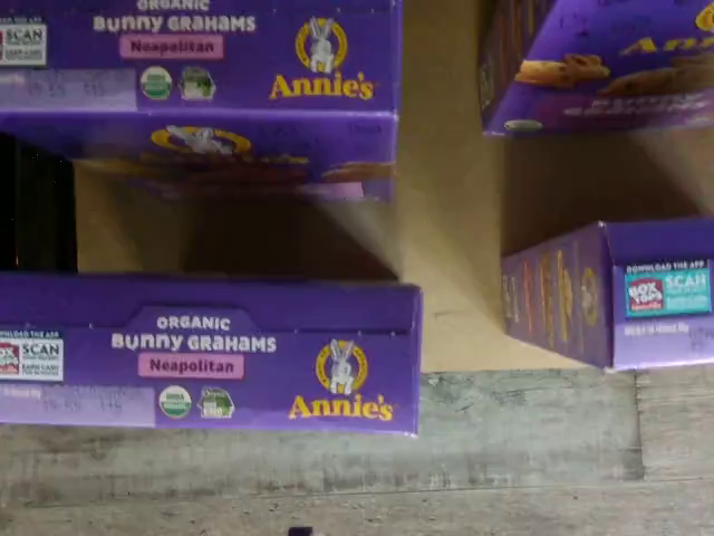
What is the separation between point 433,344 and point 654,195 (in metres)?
0.156

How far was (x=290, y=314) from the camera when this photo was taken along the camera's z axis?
0.664 feet

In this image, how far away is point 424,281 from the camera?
0.403m

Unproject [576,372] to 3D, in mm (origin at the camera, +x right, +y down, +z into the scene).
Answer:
(144, 63, 465)

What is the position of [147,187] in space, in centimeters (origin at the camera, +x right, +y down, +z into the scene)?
(-11.0, -4.7, 34.0)

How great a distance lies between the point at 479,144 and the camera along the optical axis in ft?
1.323

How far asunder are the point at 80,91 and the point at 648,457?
41.5 cm

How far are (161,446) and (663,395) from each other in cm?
35.0

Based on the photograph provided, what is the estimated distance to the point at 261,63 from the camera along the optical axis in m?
0.203

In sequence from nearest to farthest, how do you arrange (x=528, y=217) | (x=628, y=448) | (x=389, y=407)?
1. (x=389, y=407)
2. (x=528, y=217)
3. (x=628, y=448)

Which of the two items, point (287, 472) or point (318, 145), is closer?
point (318, 145)

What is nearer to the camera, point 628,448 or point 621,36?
point 621,36

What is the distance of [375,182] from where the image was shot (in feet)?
1.057

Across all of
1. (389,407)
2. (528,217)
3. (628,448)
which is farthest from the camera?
(628,448)

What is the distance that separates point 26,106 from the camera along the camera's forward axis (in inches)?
8.15

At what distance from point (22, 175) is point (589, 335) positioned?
29.8cm

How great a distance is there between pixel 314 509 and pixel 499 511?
0.418ft

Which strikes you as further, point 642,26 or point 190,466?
point 190,466

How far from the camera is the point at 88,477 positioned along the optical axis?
48.0cm

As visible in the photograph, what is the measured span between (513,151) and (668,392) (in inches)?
7.93

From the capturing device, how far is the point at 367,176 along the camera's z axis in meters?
0.306

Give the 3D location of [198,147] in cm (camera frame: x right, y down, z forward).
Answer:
(-6.1, -4.8, 24.5)

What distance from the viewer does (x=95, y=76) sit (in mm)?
206
